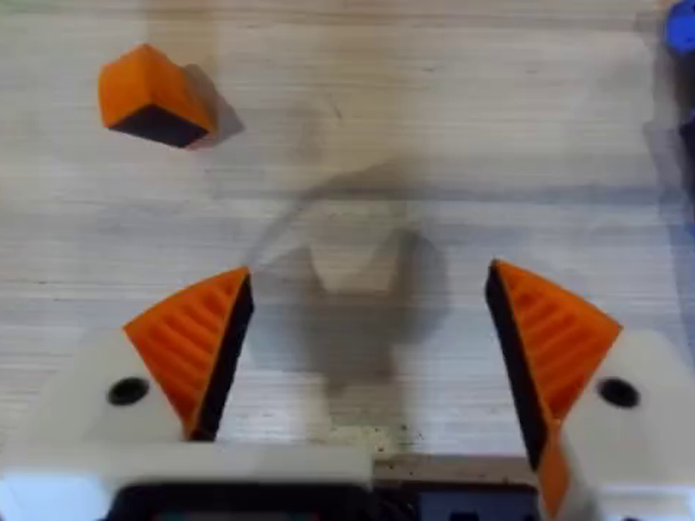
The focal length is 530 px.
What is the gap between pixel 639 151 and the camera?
10.91 inches

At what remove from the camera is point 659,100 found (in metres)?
0.274

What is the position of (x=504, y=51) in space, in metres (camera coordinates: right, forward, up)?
(0.082, 0.272, 0.109)

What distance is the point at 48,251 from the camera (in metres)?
0.286

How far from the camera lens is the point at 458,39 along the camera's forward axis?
10.70 inches

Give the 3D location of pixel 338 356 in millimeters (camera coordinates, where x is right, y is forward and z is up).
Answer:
(-5, 291, -53)

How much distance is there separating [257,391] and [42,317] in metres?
0.122

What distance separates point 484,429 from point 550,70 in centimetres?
19.7

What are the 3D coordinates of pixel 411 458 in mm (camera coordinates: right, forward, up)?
(36, 296, -110)

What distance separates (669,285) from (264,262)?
22.0 centimetres

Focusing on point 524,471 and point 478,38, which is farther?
point 524,471

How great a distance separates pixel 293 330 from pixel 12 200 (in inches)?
6.44

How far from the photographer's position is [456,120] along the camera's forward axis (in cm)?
27.6

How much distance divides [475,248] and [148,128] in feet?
0.561

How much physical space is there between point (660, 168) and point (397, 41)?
0.155 meters

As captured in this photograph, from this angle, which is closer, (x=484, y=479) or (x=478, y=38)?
(x=478, y=38)

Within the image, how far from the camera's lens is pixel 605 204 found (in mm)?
280

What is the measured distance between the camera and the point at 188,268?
28.6 centimetres

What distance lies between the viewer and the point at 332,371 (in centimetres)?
29.2

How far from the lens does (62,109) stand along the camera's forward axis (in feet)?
0.911
